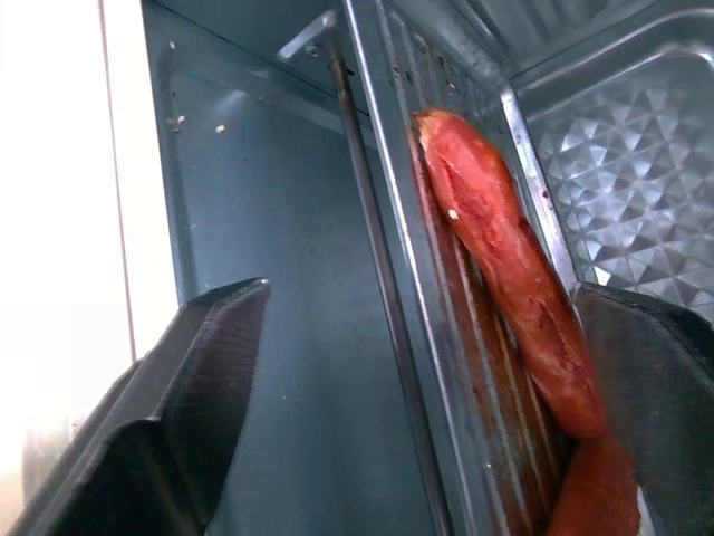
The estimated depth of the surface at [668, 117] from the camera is 22.5 cm.
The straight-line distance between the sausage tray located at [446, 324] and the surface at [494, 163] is 5.2 cm.
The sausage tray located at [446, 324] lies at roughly 10.9 cm from the camera.
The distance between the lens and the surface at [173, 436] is 6.1 cm.
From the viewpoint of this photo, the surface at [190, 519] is 6.4 cm away.
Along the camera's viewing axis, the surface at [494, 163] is 12.9 cm out.
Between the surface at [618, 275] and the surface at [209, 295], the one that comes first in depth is the surface at [209, 295].
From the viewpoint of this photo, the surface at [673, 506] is 6.8 cm away.
